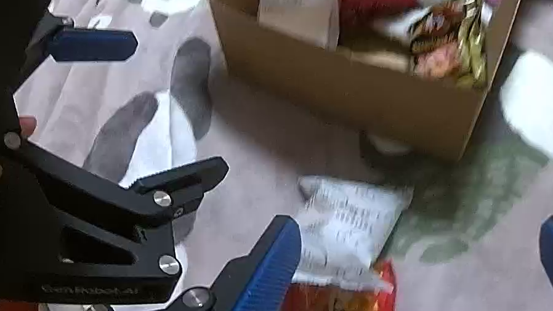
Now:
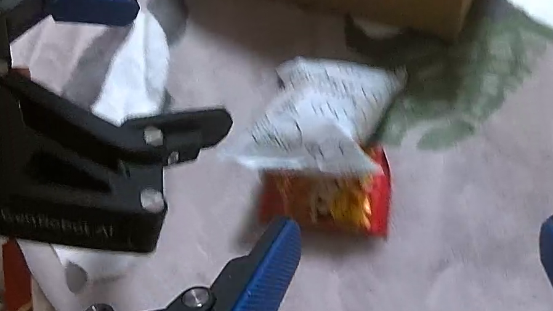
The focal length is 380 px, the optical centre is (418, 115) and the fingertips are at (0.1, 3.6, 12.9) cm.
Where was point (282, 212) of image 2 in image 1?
[303, 309]
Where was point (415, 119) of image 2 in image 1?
[419, 234]
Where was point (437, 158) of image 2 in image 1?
[436, 270]
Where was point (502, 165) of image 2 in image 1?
[489, 278]
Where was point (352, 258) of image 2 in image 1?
out of view
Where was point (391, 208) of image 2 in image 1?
[395, 309]
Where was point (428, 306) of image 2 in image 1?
out of view
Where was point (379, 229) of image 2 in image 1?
out of view
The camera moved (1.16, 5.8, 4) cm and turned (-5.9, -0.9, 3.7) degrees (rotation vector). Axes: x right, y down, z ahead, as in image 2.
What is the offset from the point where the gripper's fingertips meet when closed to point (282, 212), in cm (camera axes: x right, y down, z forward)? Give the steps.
Same point in image 1: (303, 309)
Lens distortion: too large to triangulate
Depth ≈ 21.2 cm
Right of the camera ≈ -8.2 cm
Down from the camera ≈ 5.8 cm
Offset = (right, down, depth) - fingertips = (-8.2, 5.8, 21.2) - (0.1, 3.6, 12.9) = (-8.3, 2.2, 8.3) cm
Between the fingers? no
